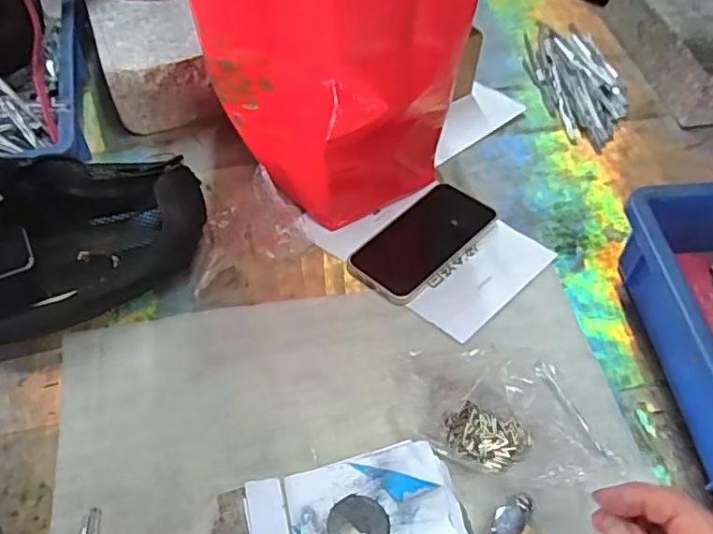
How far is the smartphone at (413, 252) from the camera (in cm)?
55.8
